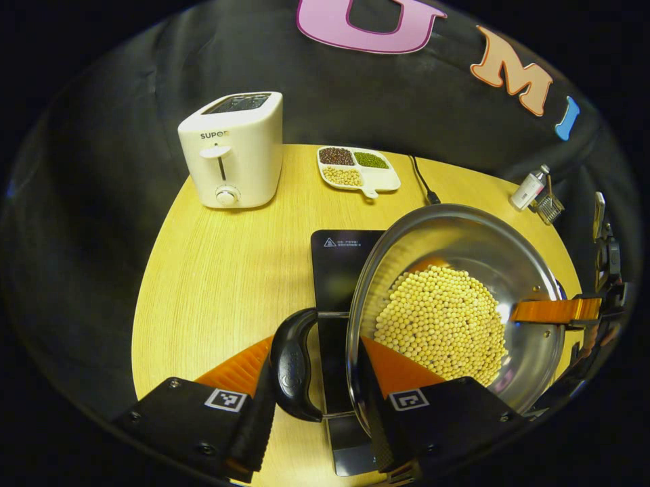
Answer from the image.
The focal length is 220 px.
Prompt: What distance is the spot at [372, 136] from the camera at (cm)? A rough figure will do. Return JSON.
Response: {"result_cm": 44}

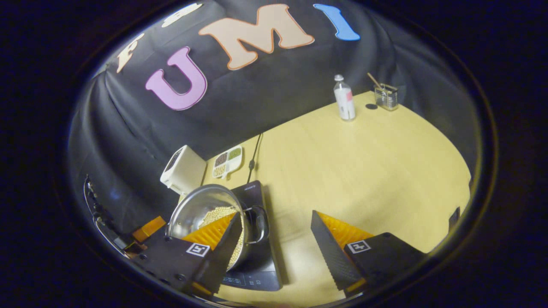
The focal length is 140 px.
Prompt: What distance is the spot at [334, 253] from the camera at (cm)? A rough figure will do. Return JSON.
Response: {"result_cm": 7}

